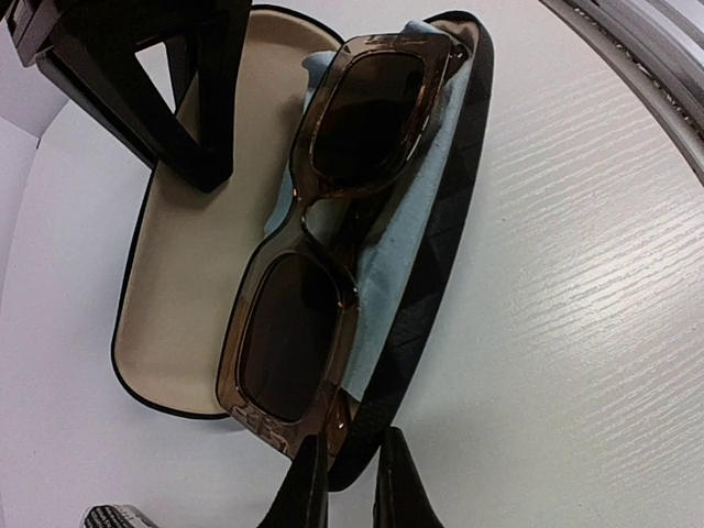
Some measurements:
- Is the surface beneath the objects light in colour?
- Yes, the surface is white or pale grey.
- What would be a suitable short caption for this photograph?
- Eyewear in an open case
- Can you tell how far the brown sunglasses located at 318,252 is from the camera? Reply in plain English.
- Looks like 10.7 cm.
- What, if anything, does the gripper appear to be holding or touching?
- The rim of the black case
